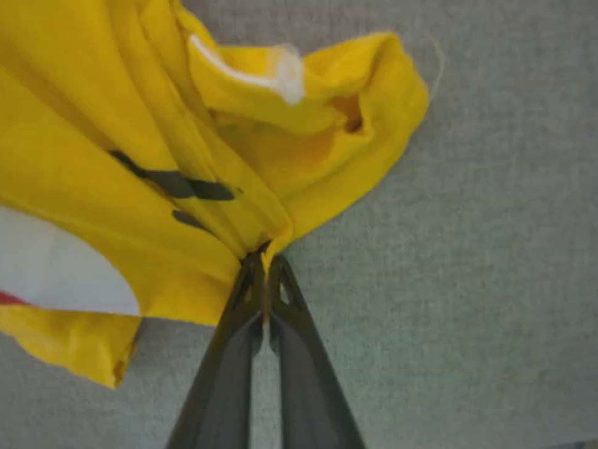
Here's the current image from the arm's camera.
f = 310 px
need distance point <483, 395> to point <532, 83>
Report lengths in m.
About 0.109 m apart.

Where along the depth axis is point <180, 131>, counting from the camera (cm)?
Somewhere near 7.9 cm.

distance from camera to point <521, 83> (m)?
0.099 m.

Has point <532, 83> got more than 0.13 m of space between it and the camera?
no

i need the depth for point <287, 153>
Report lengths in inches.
That's 3.5 in.

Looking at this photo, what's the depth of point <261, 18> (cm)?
Looks like 8.9 cm.

